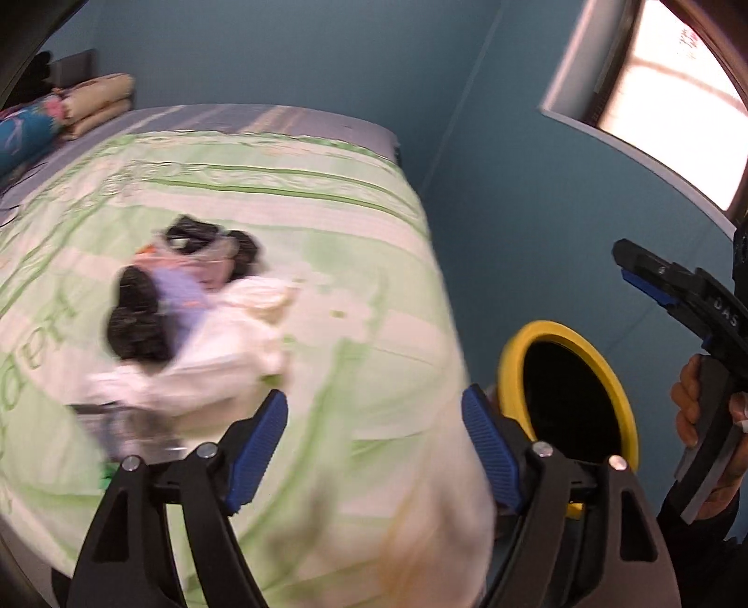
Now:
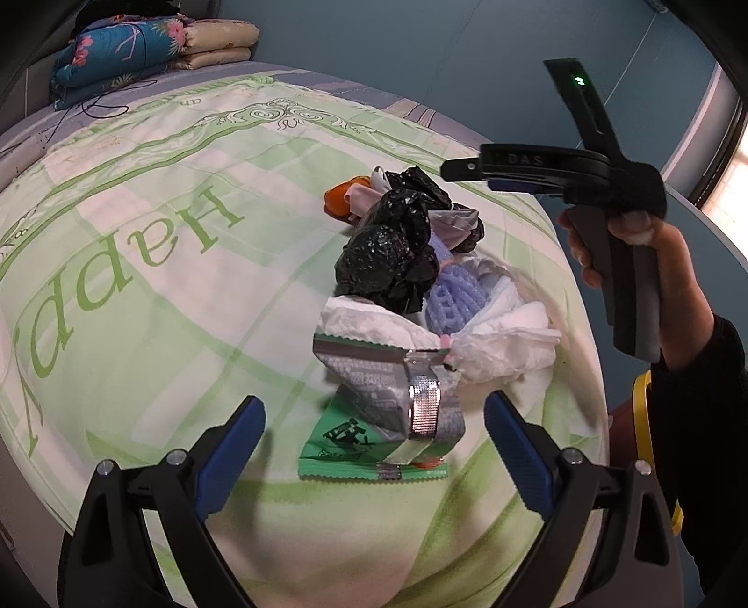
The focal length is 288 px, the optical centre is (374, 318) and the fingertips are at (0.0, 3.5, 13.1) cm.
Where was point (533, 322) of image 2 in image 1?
[218, 351]
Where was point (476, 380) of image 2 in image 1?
[177, 413]
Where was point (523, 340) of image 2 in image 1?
[197, 374]
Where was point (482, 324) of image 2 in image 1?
[172, 366]
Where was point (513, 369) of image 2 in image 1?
[210, 397]
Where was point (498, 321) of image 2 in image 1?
[181, 361]
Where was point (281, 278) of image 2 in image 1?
[92, 357]
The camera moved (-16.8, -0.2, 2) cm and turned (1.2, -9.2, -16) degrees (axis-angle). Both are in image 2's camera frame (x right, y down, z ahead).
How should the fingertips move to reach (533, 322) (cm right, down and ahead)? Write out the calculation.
Match in image 1: (218, 351)
Lens distortion: too large to triangulate
Depth by eye ~ 15.3 cm
Right of the camera ~ 9.5 cm
Down from the camera ~ 0.2 cm
From the fingertips = (right, down, depth) - fingertips = (9.5, 0.2, 15.3) - (0.0, 3.5, 13.1) = (9.5, -3.3, 2.2) cm
Between the fingers? no
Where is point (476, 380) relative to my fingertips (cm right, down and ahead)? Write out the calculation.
Match in image 1: (177, 413)
Lens distortion: too large to triangulate
Depth by eye ~ 14.4 cm
Right of the camera ~ 5.5 cm
Down from the camera ~ 3.3 cm
From the fingertips = (right, down, depth) - fingertips = (5.5, 3.3, 14.4) - (0.0, 3.5, 13.1) = (5.5, -0.2, 1.3) cm
Between the fingers? no
